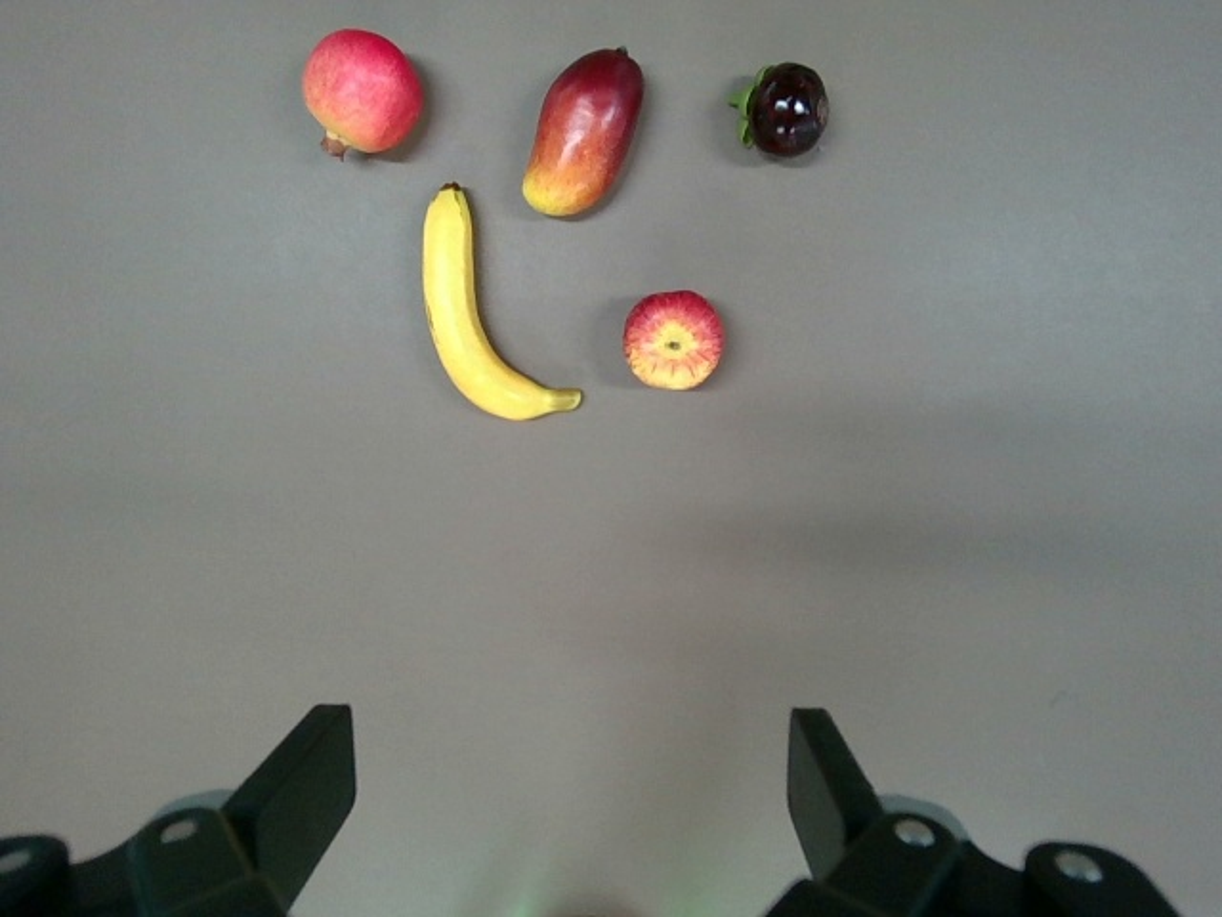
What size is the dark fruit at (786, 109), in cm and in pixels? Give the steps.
Actual size ≈ 6.3 cm
Edges: (740, 122), (828, 98)
Apparent size = √((828 − 740)² + (122 − 98)²) = 91 px
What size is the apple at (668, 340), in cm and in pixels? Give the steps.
Actual size ≈ 7.2 cm
Edges: (623, 340), (722, 340)
Apparent size = 722 − 623 = 99 px
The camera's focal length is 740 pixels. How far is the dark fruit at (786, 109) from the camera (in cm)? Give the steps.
Distance from the camera = focal length × actual size ÷ apparent size = 740 × 6.3 ÷ 91 = 51.2 cm
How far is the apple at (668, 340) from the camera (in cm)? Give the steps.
Distance from the camera = focal length × actual size ÷ apparent size = 740 × 7.2 ÷ 99 = 53.8 cm
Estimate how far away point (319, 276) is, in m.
0.59
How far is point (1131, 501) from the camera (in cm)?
60.5
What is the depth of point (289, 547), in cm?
64.3
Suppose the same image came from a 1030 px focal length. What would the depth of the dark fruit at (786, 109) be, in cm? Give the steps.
Distance from the camera = focal length × actual size ÷ apparent size = 1030 × 6.3 ÷ 91 = 71.3 cm
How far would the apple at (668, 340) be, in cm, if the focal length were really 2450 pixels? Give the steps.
Distance from the camera = focal length × actual size ÷ apparent size = 2450 × 7.2 ÷ 99 = 178.2 cm
